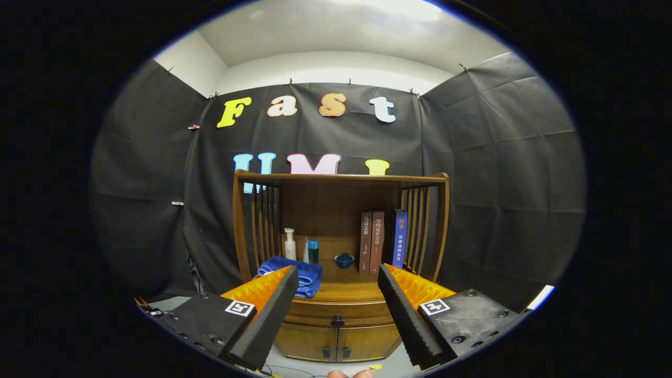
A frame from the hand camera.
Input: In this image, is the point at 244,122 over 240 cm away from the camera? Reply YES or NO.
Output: NO
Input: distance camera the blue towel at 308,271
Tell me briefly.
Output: Around 47.4 cm.
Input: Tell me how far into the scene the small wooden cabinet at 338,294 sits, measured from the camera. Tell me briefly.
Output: Depth: 42.6 cm.
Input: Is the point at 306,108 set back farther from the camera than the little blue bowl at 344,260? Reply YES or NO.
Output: YES
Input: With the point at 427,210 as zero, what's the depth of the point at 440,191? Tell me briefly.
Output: Roughly -7.8 cm.
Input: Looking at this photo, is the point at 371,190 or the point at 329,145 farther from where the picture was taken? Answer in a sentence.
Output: The farther one is the point at 329,145.
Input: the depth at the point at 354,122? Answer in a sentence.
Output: The camera is 108.8 cm from the point at 354,122.
